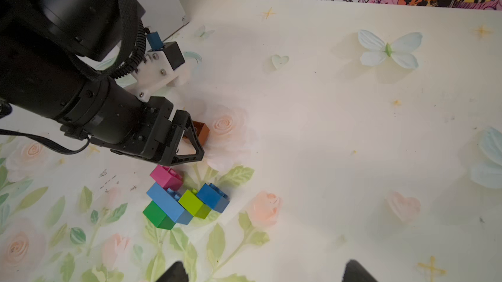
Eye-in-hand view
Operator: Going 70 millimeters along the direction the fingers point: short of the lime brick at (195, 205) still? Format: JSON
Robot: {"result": true}
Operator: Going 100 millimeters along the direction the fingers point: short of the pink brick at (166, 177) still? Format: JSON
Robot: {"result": true}
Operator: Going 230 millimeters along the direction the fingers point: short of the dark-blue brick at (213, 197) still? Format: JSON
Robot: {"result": false}
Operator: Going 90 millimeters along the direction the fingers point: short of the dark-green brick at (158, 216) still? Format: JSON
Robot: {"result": true}
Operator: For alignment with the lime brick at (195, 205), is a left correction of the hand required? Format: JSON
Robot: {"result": true}
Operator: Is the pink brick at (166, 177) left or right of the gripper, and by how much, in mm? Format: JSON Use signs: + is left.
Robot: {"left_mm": 144}
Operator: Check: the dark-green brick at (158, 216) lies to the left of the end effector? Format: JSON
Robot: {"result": true}
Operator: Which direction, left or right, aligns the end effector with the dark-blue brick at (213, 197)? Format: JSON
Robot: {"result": "left"}
